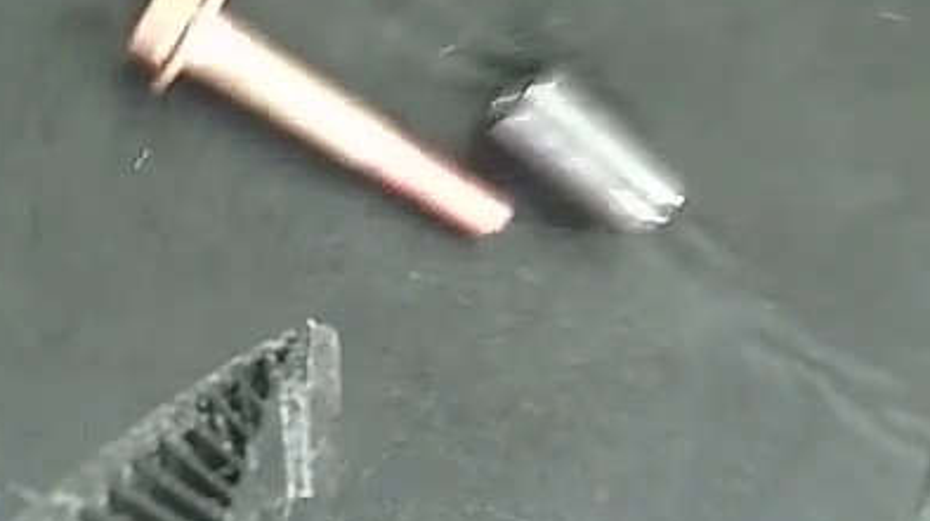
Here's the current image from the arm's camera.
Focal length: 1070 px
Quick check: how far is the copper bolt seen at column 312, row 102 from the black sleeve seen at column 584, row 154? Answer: 5 centimetres
